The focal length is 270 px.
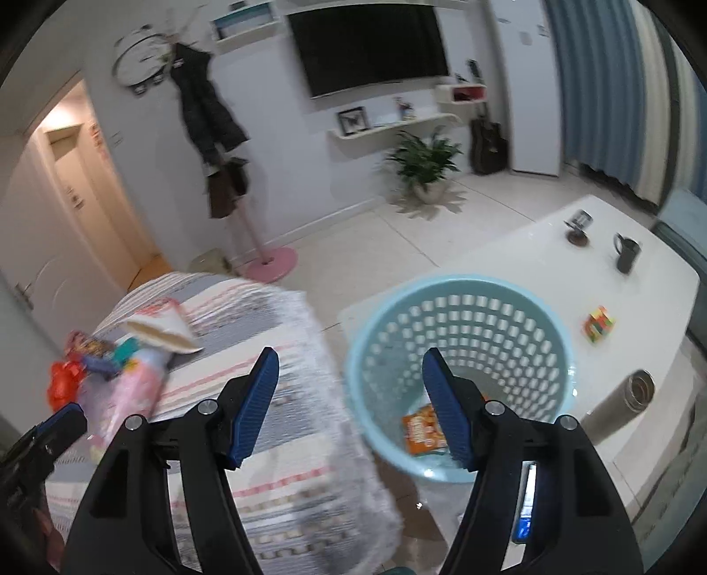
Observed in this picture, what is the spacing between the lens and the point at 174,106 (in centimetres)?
109.8

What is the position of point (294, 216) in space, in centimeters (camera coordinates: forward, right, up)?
(183.5, -40.8, 49.1)

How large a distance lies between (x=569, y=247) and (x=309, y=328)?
86.0cm

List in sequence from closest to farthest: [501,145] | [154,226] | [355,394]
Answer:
[355,394] → [154,226] → [501,145]

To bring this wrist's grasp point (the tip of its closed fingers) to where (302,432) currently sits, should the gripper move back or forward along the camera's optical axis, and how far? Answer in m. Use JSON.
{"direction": "forward", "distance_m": 0.057}

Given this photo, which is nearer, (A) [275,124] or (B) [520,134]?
(A) [275,124]

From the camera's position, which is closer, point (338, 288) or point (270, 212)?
point (338, 288)

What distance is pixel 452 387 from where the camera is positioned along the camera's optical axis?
8.6 cm

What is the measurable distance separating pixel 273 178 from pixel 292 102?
0.52 metres

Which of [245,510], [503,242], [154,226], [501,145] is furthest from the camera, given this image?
[501,145]

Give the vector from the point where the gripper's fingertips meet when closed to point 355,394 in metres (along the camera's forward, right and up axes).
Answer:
(0.145, 0.001, -0.077)

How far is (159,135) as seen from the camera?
116.1 cm

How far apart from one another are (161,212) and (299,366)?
181.8 centimetres

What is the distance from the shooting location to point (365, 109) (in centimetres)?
154.7

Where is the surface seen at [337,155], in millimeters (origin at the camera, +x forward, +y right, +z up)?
(1684, -102, 883)

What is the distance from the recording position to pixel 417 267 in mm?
1391

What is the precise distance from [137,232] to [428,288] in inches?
137.88

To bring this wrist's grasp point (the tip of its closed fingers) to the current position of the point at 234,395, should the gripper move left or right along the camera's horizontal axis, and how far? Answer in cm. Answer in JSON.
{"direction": "left", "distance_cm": 4.1}

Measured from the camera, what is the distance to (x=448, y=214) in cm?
169.1

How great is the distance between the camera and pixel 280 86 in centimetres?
128.8

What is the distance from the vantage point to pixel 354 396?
0.27m

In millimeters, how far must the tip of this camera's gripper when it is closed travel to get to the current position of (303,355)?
125

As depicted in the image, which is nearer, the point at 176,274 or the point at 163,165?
the point at 176,274

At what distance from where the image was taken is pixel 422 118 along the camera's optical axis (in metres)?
1.61

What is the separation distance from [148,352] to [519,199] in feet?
7.00

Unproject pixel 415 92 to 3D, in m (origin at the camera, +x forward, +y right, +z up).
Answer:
(1.569, 0.450, 1.407)

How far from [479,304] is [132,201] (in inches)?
78.57
